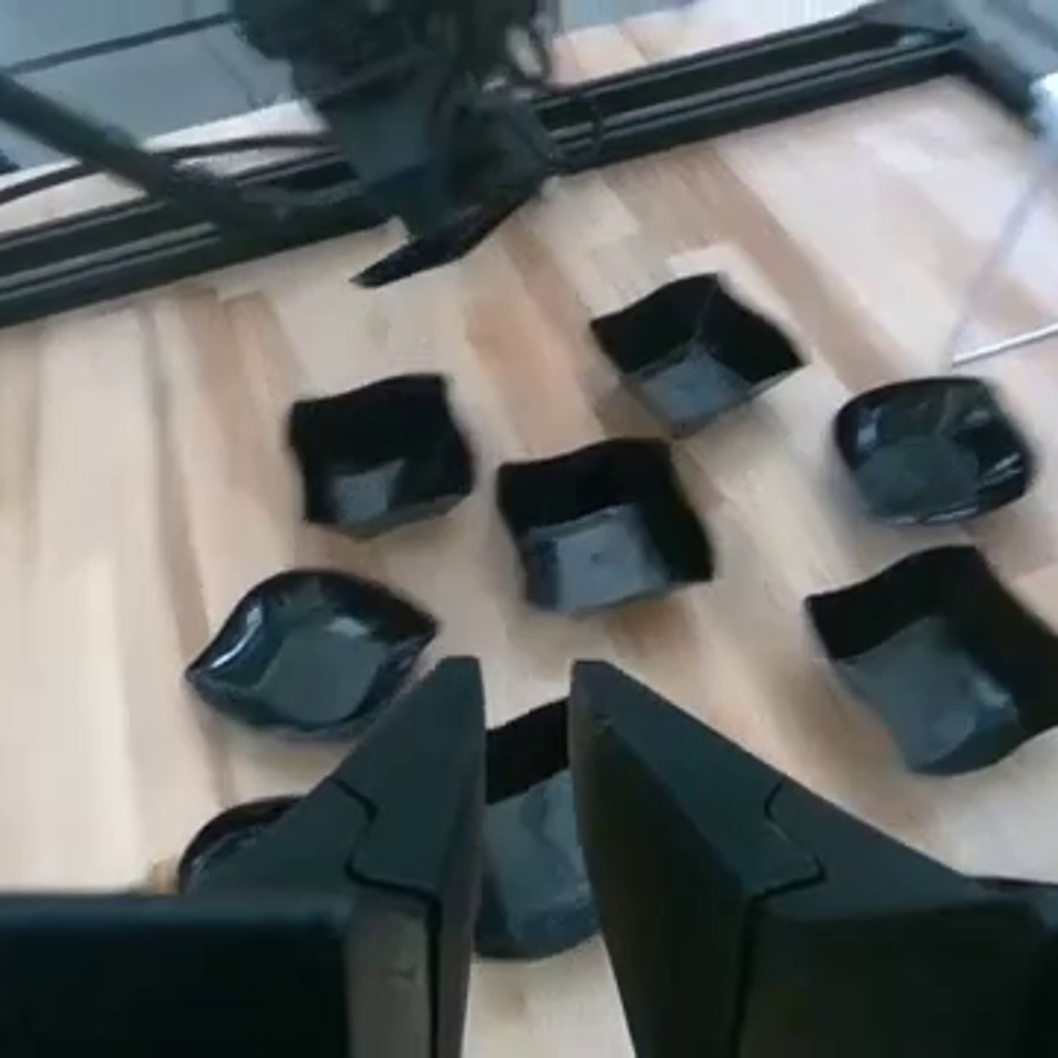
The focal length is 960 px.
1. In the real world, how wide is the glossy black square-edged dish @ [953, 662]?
7.5 cm.
